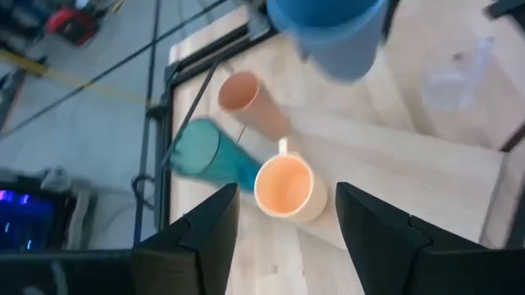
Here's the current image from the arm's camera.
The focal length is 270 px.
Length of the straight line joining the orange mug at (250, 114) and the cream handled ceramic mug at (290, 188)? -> 130 mm
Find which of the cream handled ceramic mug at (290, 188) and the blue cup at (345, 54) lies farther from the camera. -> the cream handled ceramic mug
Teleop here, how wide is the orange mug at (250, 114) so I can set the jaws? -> 62 mm
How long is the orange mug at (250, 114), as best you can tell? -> 138 mm
